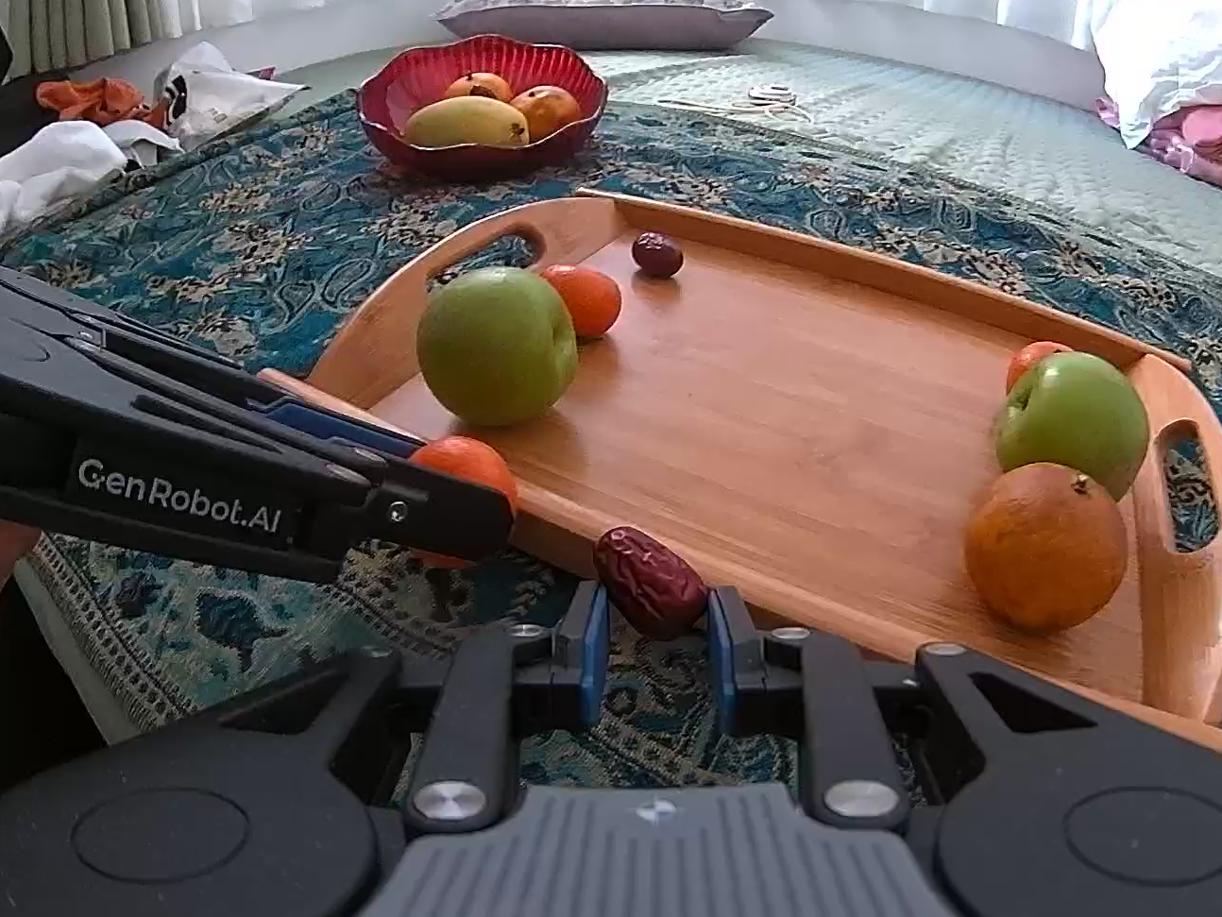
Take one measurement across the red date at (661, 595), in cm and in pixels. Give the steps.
Actual size ≈ 2.9 cm
Opposite edges: (601, 535), (694, 629)
Apparent size = sqrt((694 - 601)^2 + (629 - 535)^2) = 132 px
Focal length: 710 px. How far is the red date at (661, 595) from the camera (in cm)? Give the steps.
Depth = focal length * actual size / apparent size = 710 * 2.9 / 132 = 15.6 cm
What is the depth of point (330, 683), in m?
0.077
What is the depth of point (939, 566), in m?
0.214
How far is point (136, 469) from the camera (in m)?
0.077
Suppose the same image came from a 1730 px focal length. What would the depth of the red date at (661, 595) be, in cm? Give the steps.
Depth = focal length * actual size / apparent size = 1730 * 2.9 / 132 = 38.0 cm
